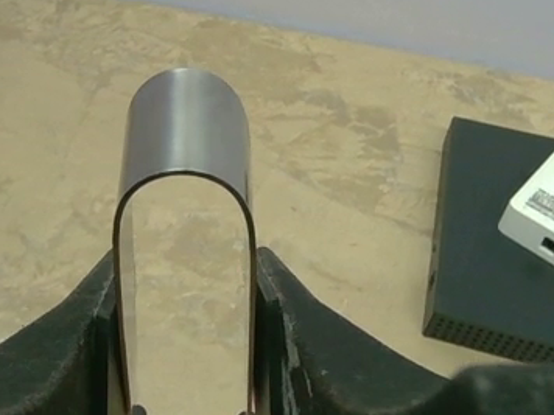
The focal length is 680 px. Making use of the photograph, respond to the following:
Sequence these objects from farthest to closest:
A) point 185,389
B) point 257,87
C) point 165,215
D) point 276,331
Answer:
point 257,87 → point 165,215 → point 185,389 → point 276,331

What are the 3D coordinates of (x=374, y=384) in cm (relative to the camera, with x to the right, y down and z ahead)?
(1.0, 1.9, 7.6)

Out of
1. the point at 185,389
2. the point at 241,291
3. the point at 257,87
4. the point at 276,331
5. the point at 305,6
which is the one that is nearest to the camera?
the point at 276,331

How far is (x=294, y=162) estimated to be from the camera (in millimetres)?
460

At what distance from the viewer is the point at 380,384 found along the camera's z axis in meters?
0.076

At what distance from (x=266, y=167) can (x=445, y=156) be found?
0.378 ft

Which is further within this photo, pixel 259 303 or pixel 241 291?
pixel 241 291

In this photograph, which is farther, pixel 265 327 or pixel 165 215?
pixel 165 215

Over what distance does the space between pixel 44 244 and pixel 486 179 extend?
0.892 feet

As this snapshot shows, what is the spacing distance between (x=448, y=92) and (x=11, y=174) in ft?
1.059

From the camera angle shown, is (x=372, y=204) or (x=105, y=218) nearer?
(x=105, y=218)

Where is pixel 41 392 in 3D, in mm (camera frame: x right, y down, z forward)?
(-24, 19, 68)

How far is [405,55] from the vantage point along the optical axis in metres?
0.547

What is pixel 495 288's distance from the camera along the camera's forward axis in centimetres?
37.8

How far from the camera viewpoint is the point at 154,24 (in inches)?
21.62

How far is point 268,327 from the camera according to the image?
0.105 metres

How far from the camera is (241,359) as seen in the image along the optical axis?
0.363 m

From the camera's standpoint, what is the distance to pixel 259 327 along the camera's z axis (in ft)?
0.380

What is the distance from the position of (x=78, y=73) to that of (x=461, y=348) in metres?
0.328

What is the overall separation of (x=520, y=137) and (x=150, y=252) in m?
0.250

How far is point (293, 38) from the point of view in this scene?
550 mm

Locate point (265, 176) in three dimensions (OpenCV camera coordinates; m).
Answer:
(-0.009, -0.021, 0.449)

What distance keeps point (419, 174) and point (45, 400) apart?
41.6cm
